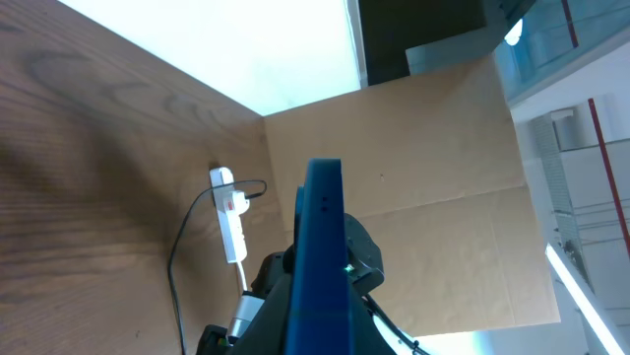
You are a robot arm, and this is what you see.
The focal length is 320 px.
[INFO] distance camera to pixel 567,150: 2634mm
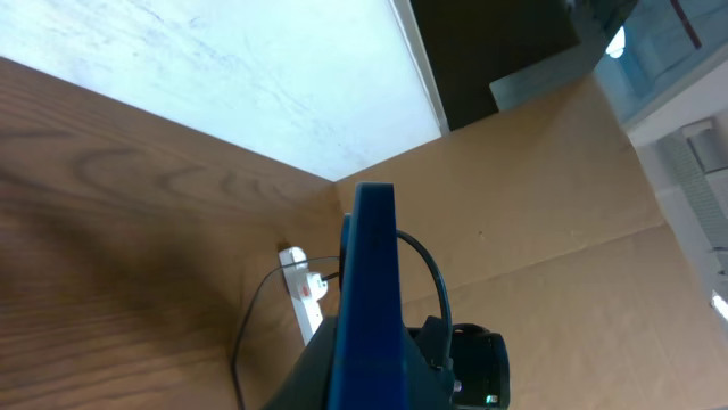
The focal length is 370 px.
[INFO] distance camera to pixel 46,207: 343mm
